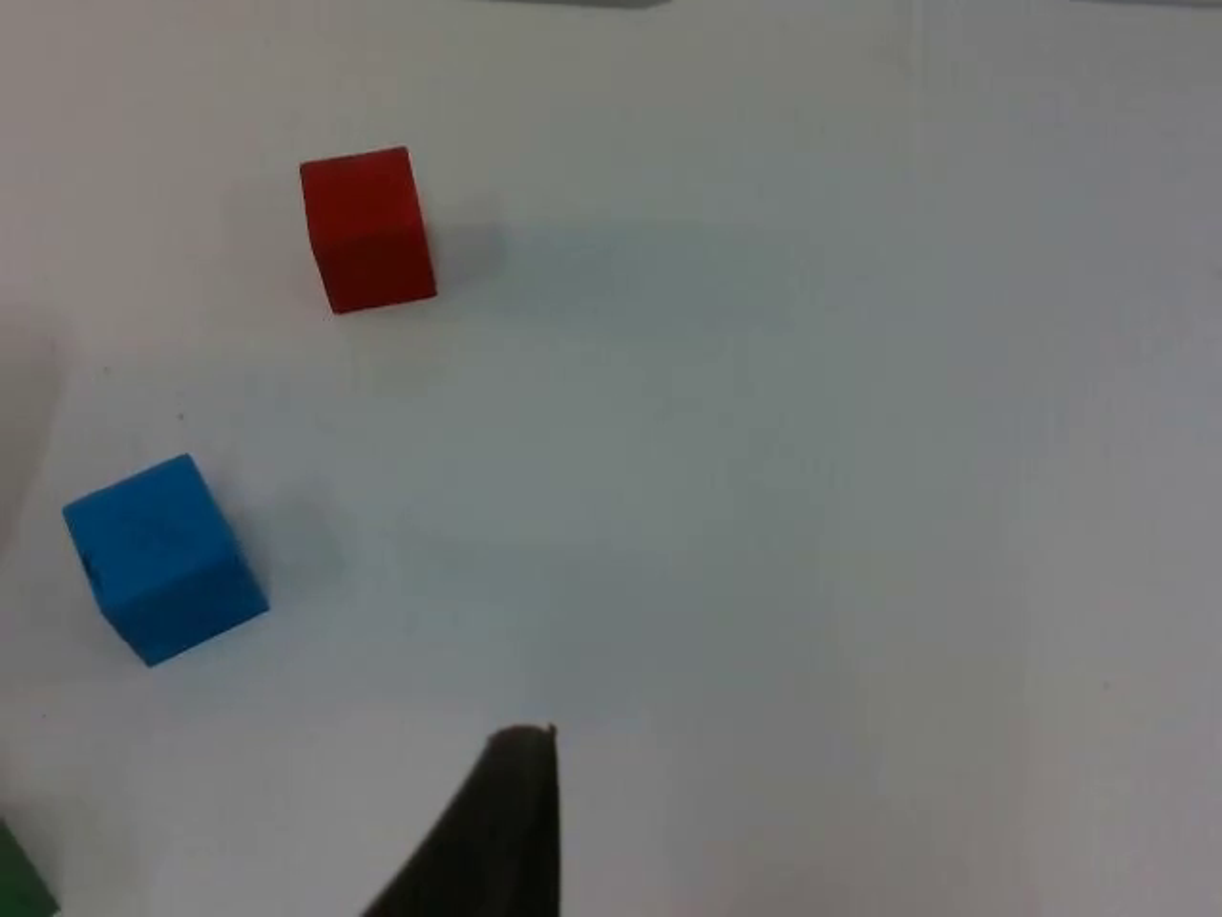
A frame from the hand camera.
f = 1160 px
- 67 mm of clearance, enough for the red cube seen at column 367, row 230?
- Yes.
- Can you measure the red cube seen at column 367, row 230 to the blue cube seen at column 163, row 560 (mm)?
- Approx. 168 mm.
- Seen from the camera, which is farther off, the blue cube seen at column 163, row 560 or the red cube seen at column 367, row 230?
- The red cube.
